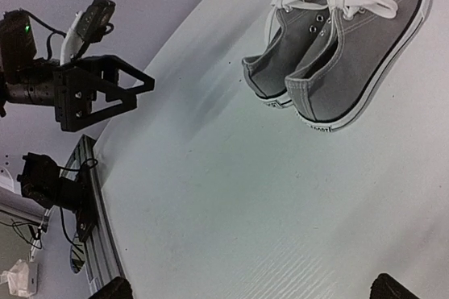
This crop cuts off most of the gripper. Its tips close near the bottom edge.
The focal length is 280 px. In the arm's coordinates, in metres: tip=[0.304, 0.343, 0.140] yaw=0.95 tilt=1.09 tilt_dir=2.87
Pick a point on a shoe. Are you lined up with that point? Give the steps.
Shoe: at (375, 18)
Going straight down, the gripper lands at: (350, 289)
Error right in the picture ~ 0.082 m
Error up in the picture ~ 0.216 m
Picture right, in the arm's axes = (cos(yaw), sin(yaw)) = (cos(0.95), sin(0.95)) = (0.582, 0.813)
Picture up, in the arm's axes = (-sin(yaw), cos(yaw)) = (-0.813, 0.582)
Move = error right * picture right + error up * picture up = 0.082 * (0.582, 0.813) + 0.216 * (-0.813, 0.582) = (-0.128, 0.192) m
Target = tip + move = (0.304, 0.343) + (-0.128, 0.192) = (0.176, 0.535) m
Distance to move = sqrt((-0.128)**2 + 0.192**2) = 0.231 m
Lined up (within 0.02 m)? 0.231 >= 0.02, so no
